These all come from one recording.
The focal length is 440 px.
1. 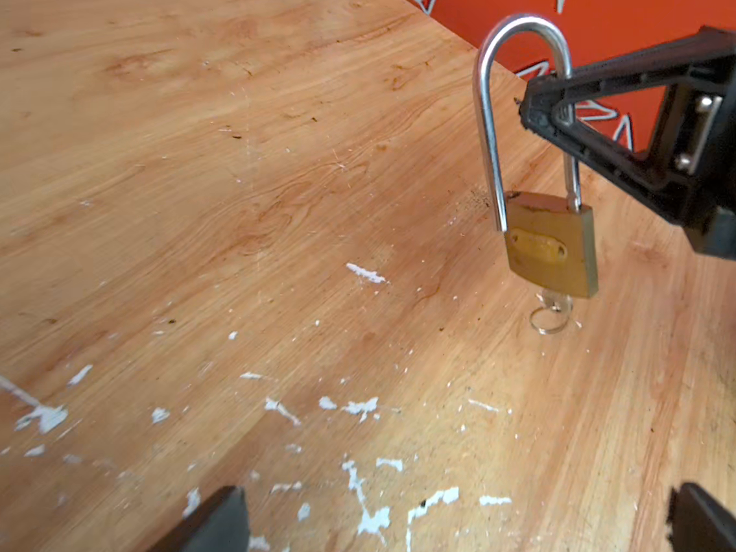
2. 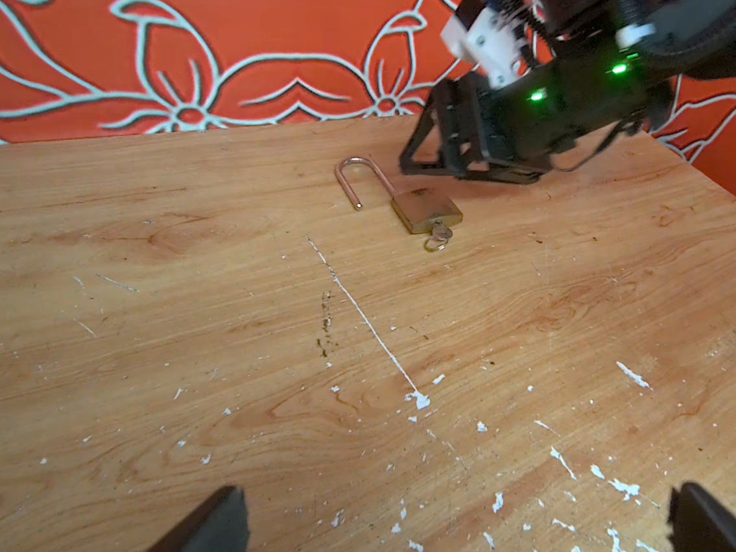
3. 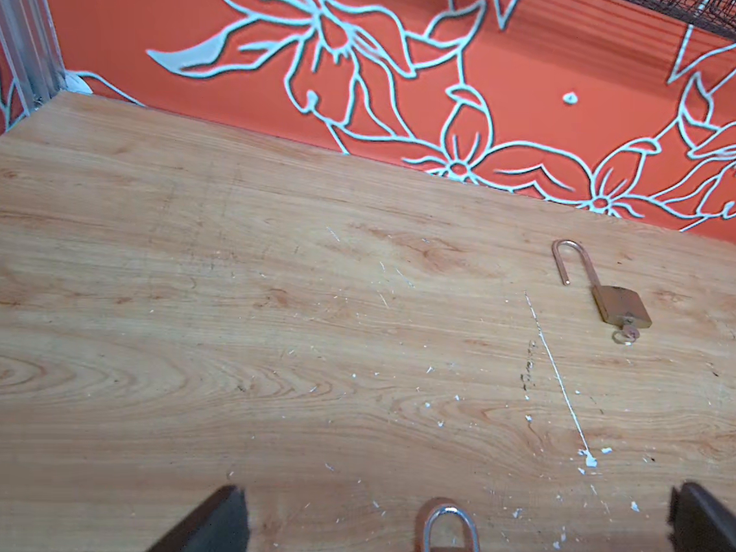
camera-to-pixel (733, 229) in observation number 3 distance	62 cm
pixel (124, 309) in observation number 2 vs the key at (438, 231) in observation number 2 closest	pixel (124, 309) in observation number 2
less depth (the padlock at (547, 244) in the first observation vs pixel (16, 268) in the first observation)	the padlock at (547, 244) in the first observation
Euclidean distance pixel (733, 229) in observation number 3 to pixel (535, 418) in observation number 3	56 cm
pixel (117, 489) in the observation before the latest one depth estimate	27 cm
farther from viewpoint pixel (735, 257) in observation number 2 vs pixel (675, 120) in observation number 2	pixel (675, 120) in observation number 2
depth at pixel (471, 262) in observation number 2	40 cm
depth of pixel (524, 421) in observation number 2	29 cm
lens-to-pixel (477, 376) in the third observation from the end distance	28 cm
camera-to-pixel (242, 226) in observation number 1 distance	32 cm
